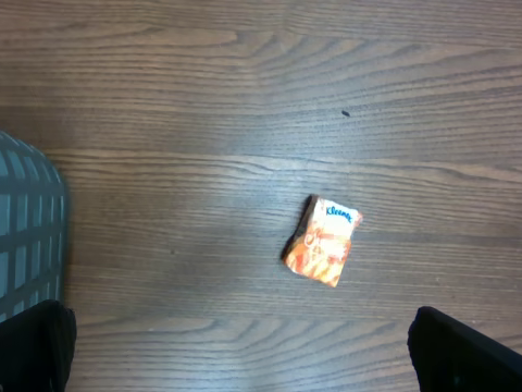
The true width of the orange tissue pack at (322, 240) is 5 centimeters.
